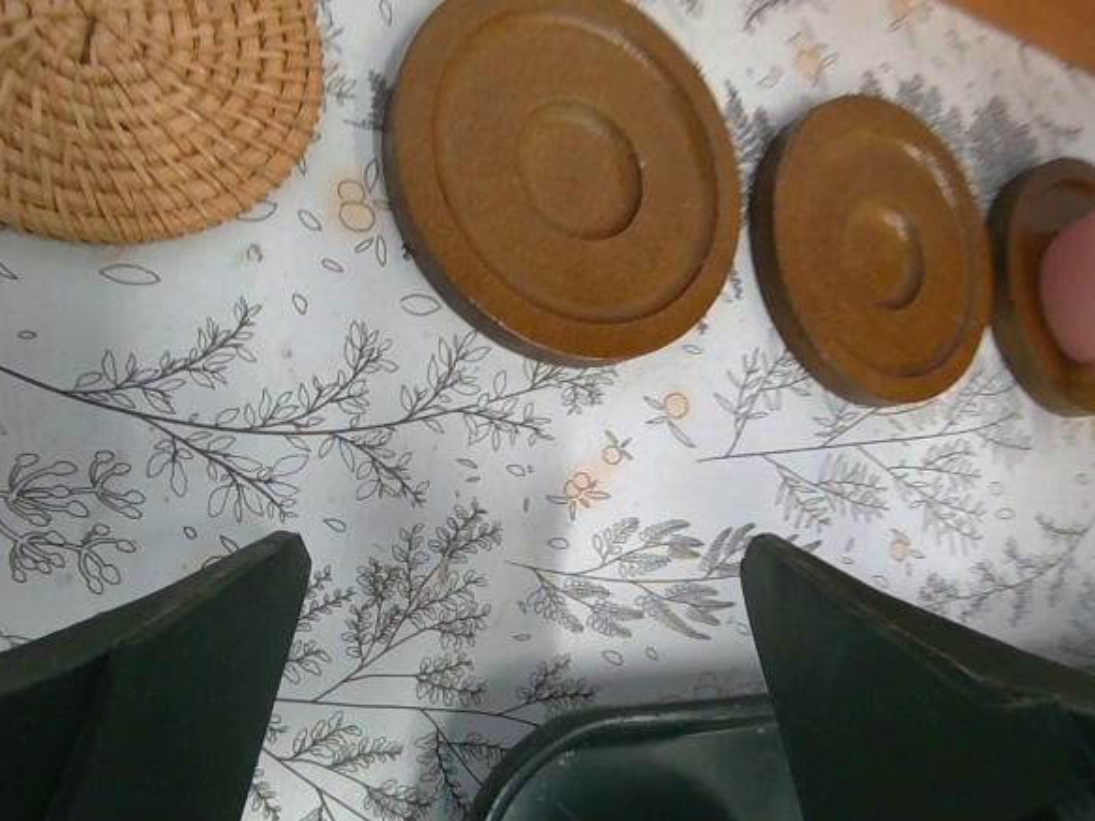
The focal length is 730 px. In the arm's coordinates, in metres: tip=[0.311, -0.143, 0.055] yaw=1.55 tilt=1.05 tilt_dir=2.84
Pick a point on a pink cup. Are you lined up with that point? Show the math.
Pink cup: pixel (1088, 267)
Spot straight below the gripper: (449, 547)
Gap right in the picture ~ 0.241 m
Gap up in the picture ~ 0.106 m
Picture right, in the arm's axes = (cos(yaw), sin(yaw)) = (cos(1.55), sin(1.55)) = (0.021, 1.000)
Picture up, in the arm's axes = (-sin(yaw), cos(yaw)) = (-1.000, 0.021)
Move = gap right * picture right + gap up * picture up = 0.241 * (0.021, 1.000) + 0.106 * (-1.000, 0.021) = (-0.101, 0.243) m
Goal = tip + move = (0.311, -0.143) + (-0.101, 0.243) = (0.210, 0.100) m
Length of the move = sqrt((-0.101)**2 + 0.243**2) = 0.263 m
Lined up (within 0.02 m)? 0.263 >= 0.02, so no
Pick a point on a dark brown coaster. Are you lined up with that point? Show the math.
Dark brown coaster: pixel (563, 182)
Spot straight below the gripper: (449, 547)
Gap right in the picture ~ 0.028 m
Gap up in the picture ~ 0.102 m
Picture right, in the arm's axes = (cos(yaw), sin(yaw)) = (cos(1.55), sin(1.55)) = (0.021, 1.000)
Picture up, in the arm's axes = (-sin(yaw), cos(yaw)) = (-1.000, 0.021)
Move = gap right * picture right + gap up * picture up = 0.028 * (0.021, 1.000) + 0.102 * (-1.000, 0.021) = (-0.101, 0.030) m
Goal = tip + move = (0.311, -0.143) + (-0.101, 0.030) = (0.210, -0.113) m
Length of the move = sqrt((-0.101)**2 + 0.030**2) = 0.105 m
Lined up (within 0.02 m)? 0.105 >= 0.02, so no
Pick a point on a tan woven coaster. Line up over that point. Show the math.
Tan woven coaster: pixel (100, 120)
Spot straight below the gripper: (449, 547)
Gap right in the picture ~ -0.084 m
Gap up in the picture ~ 0.090 m
Picture right, in the arm's axes = (cos(yaw), sin(yaw)) = (cos(1.55), sin(1.55)) = (0.021, 1.000)
Picture up, in the arm's axes = (-sin(yaw), cos(yaw)) = (-1.000, 0.021)
Move = gap right * picture right + gap up * picture up = -0.084 * (0.021, 1.000) + 0.090 * (-1.000, 0.021) = (-0.092, -0.082) m
Goal = tip + move = (0.311, -0.143) + (-0.092, -0.082) = (0.219, -0.225) m
Length of the move = sqrt((-0.092)**2 + (-0.082)**2) = 0.123 m
Already lined up (within 0.02 m)? 0.123 >= 0.02, so no
